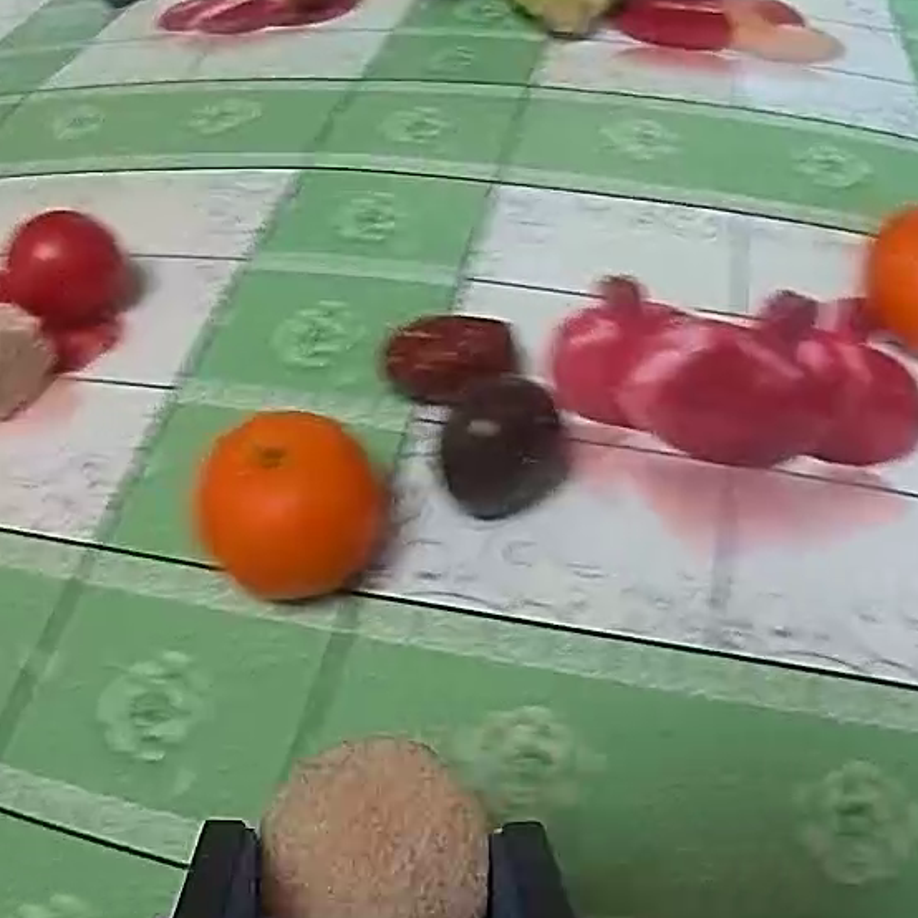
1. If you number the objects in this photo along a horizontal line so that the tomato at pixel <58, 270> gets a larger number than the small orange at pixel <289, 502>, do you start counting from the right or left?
right
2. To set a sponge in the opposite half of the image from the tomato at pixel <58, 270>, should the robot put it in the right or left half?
right
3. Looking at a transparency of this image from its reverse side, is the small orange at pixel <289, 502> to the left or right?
right
